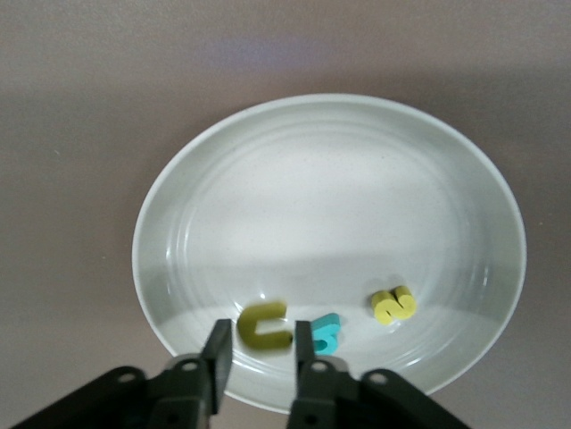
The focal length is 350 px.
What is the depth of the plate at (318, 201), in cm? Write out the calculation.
True size ≈ 18.2 cm
Edges: (143, 206), (525, 264)
Size in pixels = √((525 - 143)² + (264 - 206)²) = 386 px
Distance = focal length · true size / size in pixels = 350 · 18.2 / 386 = 16.5 cm
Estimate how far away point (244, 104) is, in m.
0.16
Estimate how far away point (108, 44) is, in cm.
15.5
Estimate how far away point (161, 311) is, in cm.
19.8
